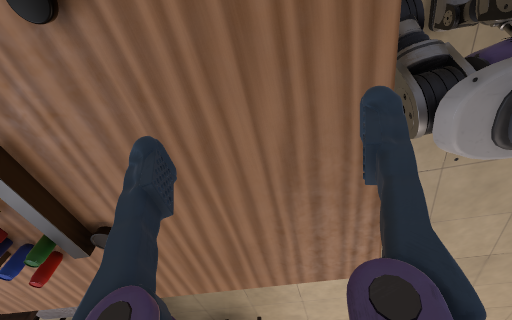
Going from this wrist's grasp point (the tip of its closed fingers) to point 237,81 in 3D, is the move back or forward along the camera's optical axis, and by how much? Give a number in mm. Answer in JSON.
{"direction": "forward", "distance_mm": 287}

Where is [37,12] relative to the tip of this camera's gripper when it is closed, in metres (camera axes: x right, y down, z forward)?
(-0.289, -0.181, 0.199)

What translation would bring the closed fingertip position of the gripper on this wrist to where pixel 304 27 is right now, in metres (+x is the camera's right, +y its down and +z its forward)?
(0.069, -0.180, 0.236)

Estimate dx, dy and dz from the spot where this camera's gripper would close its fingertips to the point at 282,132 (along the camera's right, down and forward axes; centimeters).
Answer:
(4.9, -3.9, 34.5)

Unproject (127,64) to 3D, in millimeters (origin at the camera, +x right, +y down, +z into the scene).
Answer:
(-206, -153, 409)

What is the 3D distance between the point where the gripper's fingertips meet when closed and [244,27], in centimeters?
29.9

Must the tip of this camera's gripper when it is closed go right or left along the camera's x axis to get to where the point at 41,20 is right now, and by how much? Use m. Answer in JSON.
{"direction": "left", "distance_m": 0.288}

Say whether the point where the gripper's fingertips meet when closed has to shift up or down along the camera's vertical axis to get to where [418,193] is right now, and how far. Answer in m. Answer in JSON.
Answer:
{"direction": "down", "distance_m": 0.022}

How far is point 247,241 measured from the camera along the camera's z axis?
27.29 inches

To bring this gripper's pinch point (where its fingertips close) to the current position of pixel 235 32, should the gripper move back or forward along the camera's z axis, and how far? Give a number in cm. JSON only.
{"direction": "forward", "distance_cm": 24.2}

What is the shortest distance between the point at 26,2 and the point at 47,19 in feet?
0.085

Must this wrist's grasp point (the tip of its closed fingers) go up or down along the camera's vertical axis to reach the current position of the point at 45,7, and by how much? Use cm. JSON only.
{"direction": "up", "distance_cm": 18.5}

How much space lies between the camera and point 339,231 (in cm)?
65.9

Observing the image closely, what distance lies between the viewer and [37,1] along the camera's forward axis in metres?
0.327

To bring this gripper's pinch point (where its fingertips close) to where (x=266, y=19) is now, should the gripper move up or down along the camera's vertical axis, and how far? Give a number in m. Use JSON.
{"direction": "up", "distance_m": 0.189}

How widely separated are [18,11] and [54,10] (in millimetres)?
46

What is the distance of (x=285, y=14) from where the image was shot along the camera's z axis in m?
0.362

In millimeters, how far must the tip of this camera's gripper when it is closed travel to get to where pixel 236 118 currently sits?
337

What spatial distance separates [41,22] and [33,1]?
0.024 metres

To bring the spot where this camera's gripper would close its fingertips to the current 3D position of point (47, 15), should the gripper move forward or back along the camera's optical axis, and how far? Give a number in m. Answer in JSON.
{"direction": "forward", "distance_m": 0.201}
